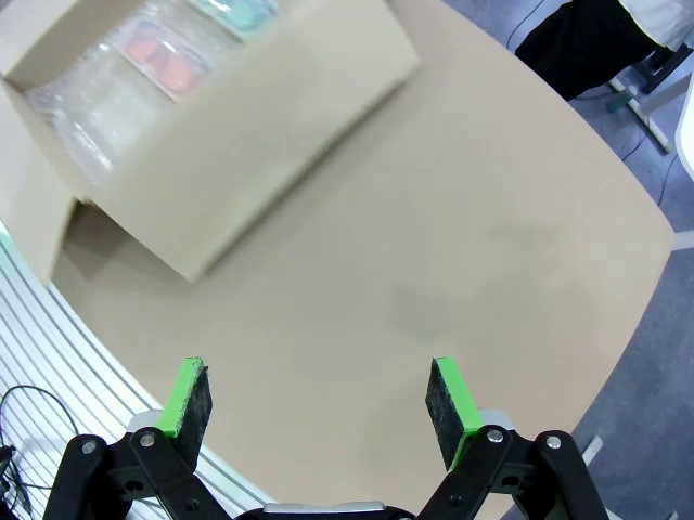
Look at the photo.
depth from camera for the spot at pixel x=583, y=442
(in cm)
Roughly 115.3 cm.
Quick one: depth of the spot at pixel x=415, y=419, in cm?
Estimated at 38.7 cm.
Can you estimate how far the spot at pixel x=293, y=365 is from the spot at pixel x=583, y=442, in cm?
It comes to 131.0 cm.
Taking 80 cm as the threshold, is the spot at pixel x=574, y=116 beyond it from the camera? Answer yes or no.
No
How far off is the spot at pixel x=282, y=256 from whoever took this picture, in cm?
The depth is 39.1 cm.
Which one is closer to the lens, the spot at pixel x=293, y=365 or the spot at pixel x=637, y=148, in this image?
Pretty sure it's the spot at pixel x=293, y=365.
I'd like the distance from the camera to the spot at pixel x=265, y=489. (in cm)
I'd say 37.3 cm.
Quick check: how far is the spot at pixel x=574, y=116 from the spot at pixel x=637, y=148, in cm?
137.4 cm
